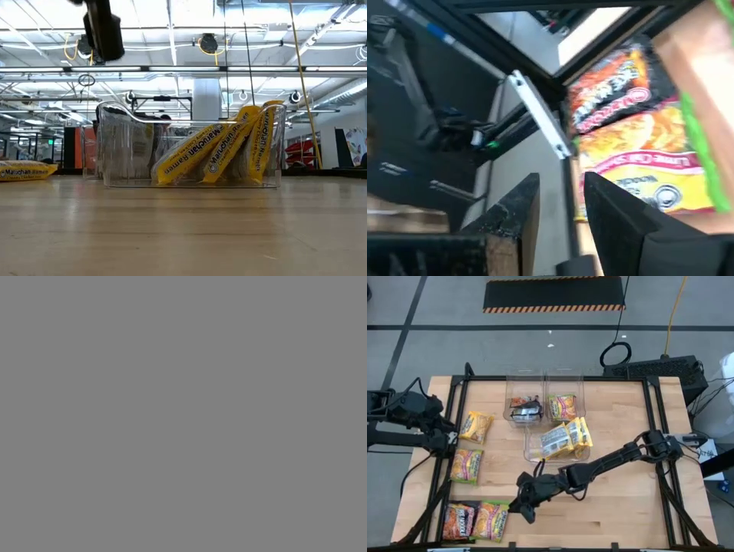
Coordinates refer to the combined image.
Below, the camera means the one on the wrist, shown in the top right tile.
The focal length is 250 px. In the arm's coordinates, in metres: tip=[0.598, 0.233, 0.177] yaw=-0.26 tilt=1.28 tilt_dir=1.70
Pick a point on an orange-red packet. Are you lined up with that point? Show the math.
Orange-red packet: at (620, 85)
Where the gripper would land if it went straight down: (719, 256)
Error right in the image ≈ -0.010 m
Error up in the image ≈ 0.193 m
Image right, in the arm's axes = (cos(yaw), sin(yaw)) = (cos(-0.26), sin(-0.26)) = (0.966, -0.257)
Image up, in the arm's axes = (-sin(yaw), cos(yaw)) = (0.257, 0.966)
Move = error right × image right + error up × image up = -0.010 × (0.966, -0.257) + 0.193 × (0.257, 0.966) = (0.040, 0.189) m
New position = tip + move = (0.598, 0.233) + (0.040, 0.189) = (0.638, 0.422) m
Length of the move = √(0.040² + 0.189²) = 0.193 m
Lined up (within 0.02 m)? 0.193 ≥ 0.02, so no
